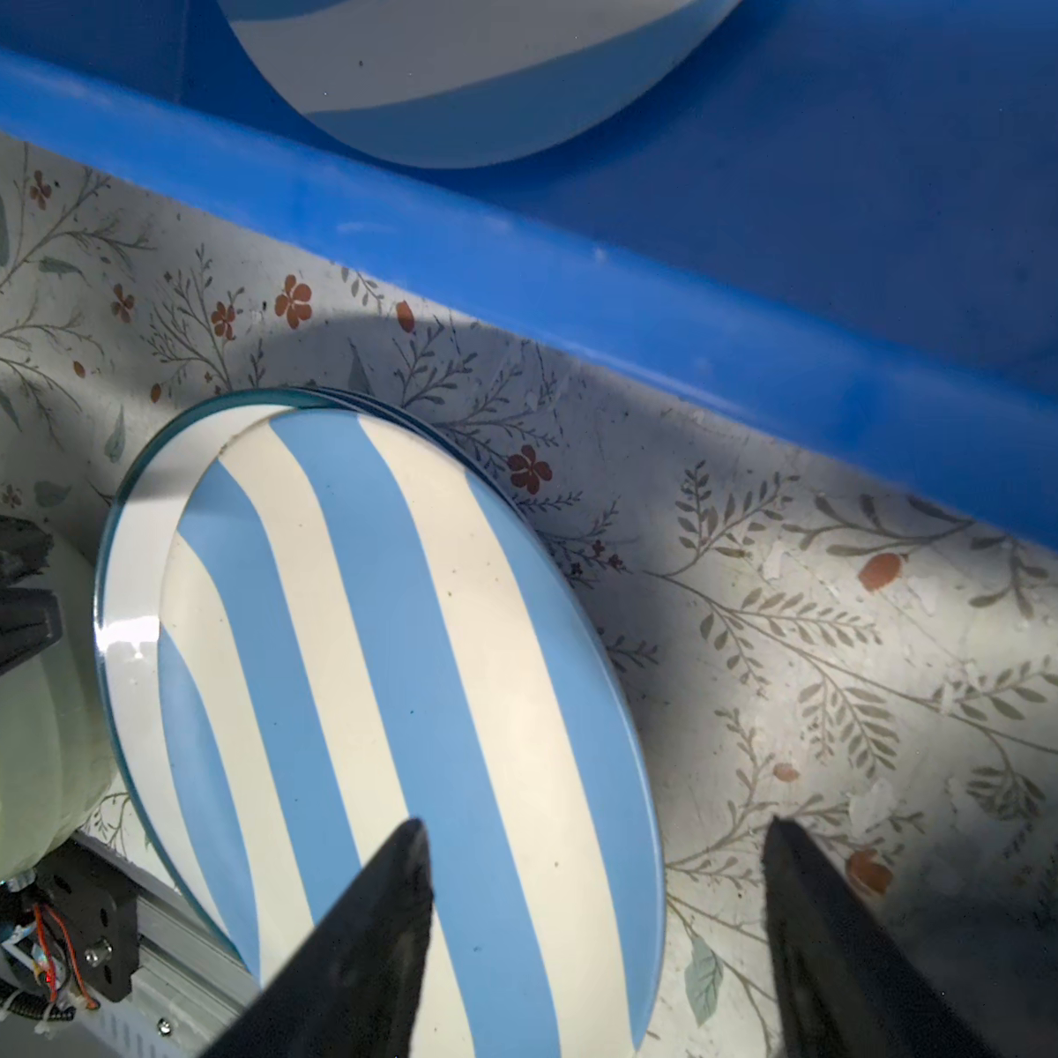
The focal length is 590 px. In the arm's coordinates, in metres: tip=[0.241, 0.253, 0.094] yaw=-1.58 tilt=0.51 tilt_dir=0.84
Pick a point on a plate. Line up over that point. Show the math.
Plate: pixel (441, 82)
Where the gripper would land: (708, 661)
Error right in the image ≈ -0.070 m
Error up in the image ≈ 0.148 m
Image right, in the arm's axes = (cos(yaw), sin(yaw)) = (cos(-1.58), sin(-1.58)) = (-0.009, -1.000)
Image up, in the arm's axes = (-sin(yaw), cos(yaw)) = (1.000, -0.009)
Move = error right × image right + error up × image up = -0.070 × (-0.009, -1.000) + 0.148 × (1.000, -0.009) = (0.149, 0.069) m
New position = tip + move = (0.241, 0.253) + (0.149, 0.069) = (0.390, 0.322) m
Length of the move = √(0.149² + 0.069²) = 0.164 m
Lined up before the move (within 0.02 m)? 0.164 ≥ 0.02, so no
